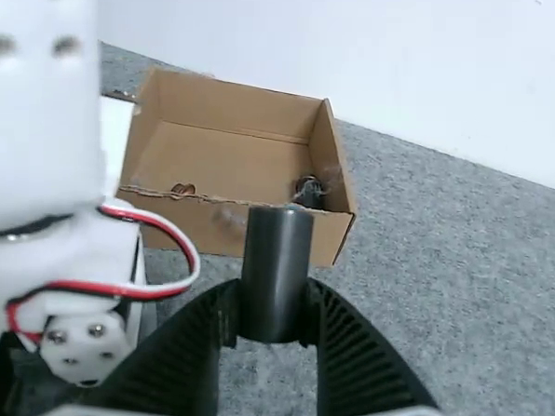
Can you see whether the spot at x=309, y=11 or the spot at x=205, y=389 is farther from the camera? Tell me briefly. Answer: The spot at x=309, y=11 is deeper.
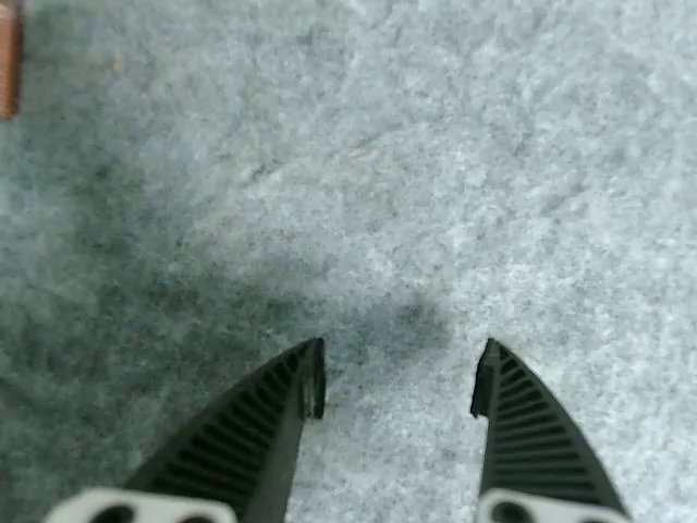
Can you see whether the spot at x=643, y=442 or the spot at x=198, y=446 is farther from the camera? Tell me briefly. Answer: The spot at x=643, y=442 is deeper.
